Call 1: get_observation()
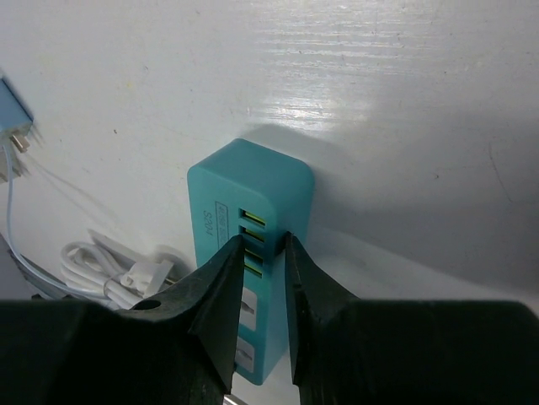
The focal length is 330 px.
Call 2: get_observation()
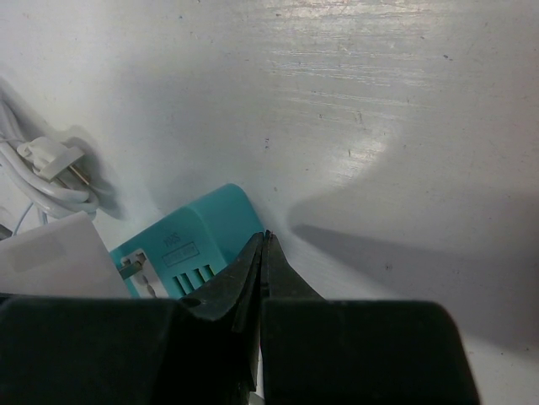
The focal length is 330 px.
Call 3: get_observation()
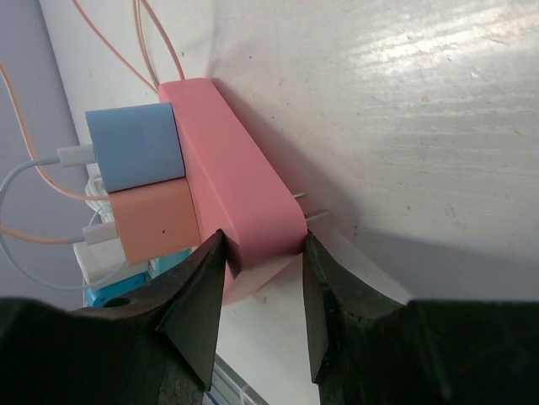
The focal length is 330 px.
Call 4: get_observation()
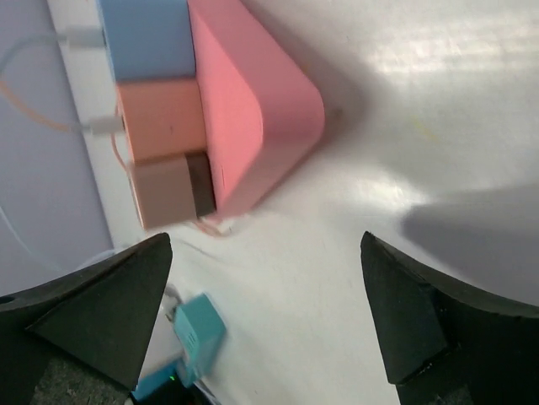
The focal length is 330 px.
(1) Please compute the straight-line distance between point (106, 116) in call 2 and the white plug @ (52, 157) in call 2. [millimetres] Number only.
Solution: 50
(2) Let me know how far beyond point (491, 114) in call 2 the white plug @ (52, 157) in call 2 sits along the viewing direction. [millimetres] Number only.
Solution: 126
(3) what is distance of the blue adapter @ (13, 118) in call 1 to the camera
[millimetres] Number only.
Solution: 270
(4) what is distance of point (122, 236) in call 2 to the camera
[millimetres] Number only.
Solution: 261
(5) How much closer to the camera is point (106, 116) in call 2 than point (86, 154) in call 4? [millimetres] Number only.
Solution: 436
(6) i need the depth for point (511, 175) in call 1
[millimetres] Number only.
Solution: 104
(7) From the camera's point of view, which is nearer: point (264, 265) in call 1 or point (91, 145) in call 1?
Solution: point (264, 265) in call 1
